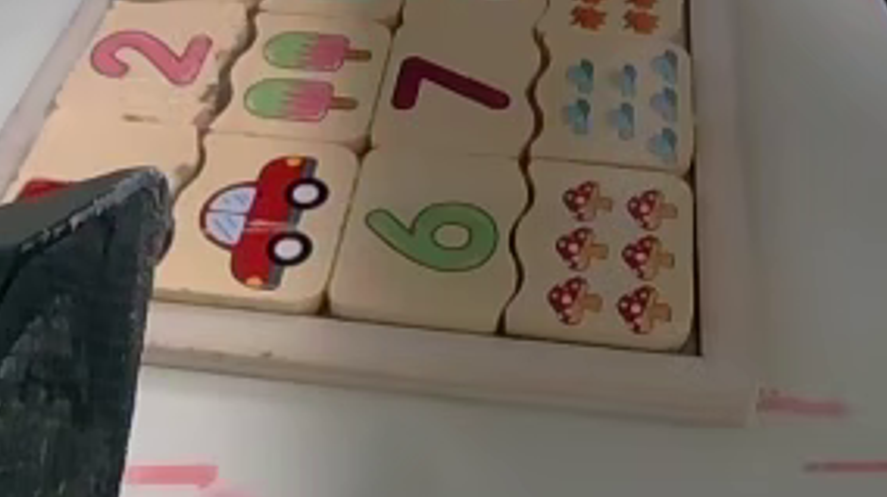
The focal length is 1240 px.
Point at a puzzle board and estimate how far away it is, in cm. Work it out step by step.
Position in the image: (423, 79)
Edge pixels: (63, 38), (734, 108)
Size in pixels = √((734 − 63)² + (108 − 38)²) = 675 px
True size ≈ 12.8 cm
Distance = focal length × true size ÷ size in pixels = 1240 × 12.8 ÷ 675 = 23.5 cm
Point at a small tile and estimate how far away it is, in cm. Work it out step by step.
Position in the image: (610, 95)
Edge pixels: (535, 99), (691, 107)
Size in pixels = √((691 − 535)² + (107 − 99)²) = 156 px
True size ≈ 2.8 cm
Distance = focal length × true size ÷ size in pixels = 1240 × 2.8 ÷ 156 = 22.3 cm
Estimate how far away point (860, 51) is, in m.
0.246
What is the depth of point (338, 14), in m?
0.242
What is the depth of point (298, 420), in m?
0.174
